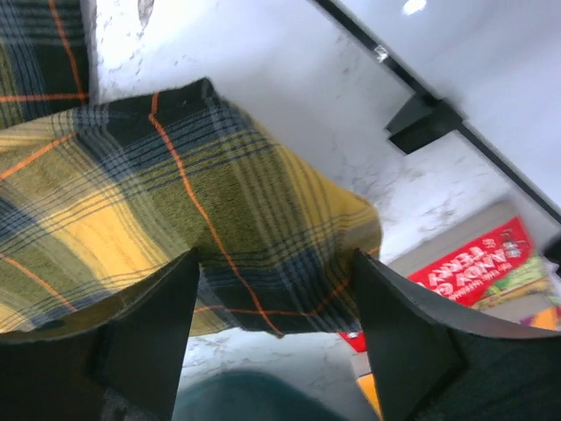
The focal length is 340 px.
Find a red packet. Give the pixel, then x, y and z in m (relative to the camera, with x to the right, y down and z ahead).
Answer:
(465, 263), at (0.111, 0.031, 0.203)

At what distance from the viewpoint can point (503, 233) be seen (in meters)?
0.194

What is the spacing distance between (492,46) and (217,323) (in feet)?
0.551

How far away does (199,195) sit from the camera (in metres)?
0.140

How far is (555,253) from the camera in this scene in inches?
8.37

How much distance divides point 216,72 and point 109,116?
0.052 meters

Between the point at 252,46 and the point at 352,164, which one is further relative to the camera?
the point at 352,164

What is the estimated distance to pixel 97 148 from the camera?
145 mm

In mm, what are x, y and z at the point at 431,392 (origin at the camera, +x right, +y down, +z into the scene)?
(32, 38, 70)

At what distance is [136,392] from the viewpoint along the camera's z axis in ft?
0.265

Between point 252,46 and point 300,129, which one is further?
point 300,129

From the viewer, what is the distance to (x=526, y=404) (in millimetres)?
48

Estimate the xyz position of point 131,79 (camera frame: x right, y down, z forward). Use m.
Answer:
(-0.070, -0.063, 0.162)

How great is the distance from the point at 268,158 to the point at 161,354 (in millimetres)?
76

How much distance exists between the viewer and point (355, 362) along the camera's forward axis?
0.239 meters

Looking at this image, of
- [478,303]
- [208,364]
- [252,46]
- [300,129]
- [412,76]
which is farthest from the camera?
[208,364]

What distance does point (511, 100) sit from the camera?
132 millimetres

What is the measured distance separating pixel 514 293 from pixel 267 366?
18.2 cm
